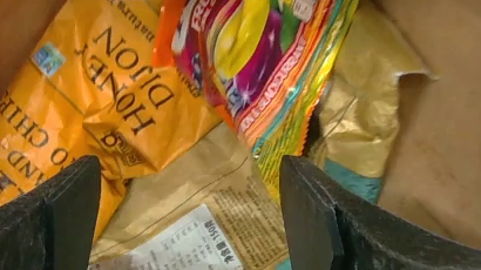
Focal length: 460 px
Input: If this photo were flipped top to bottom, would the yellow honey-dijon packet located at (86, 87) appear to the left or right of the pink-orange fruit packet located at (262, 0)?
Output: left
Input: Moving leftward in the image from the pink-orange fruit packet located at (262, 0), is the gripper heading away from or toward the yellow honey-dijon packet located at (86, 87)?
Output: toward
